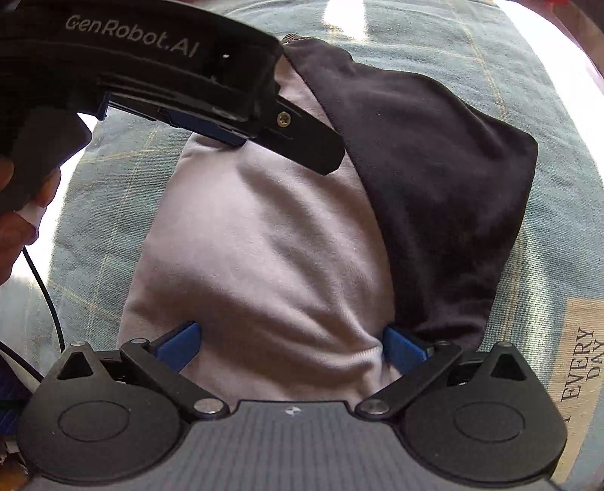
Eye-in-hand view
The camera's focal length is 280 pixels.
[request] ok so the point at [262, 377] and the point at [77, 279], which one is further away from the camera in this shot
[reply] The point at [77, 279]
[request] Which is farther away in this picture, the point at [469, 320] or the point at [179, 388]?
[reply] The point at [469, 320]
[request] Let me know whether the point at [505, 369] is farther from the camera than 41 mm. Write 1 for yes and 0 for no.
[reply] 1
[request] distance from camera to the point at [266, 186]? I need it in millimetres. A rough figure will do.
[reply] Approx. 142 mm
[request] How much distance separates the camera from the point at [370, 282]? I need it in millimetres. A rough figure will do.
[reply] Approx. 126 mm
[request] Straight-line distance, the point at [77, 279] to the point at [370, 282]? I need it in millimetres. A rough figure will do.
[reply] Approx. 256 mm
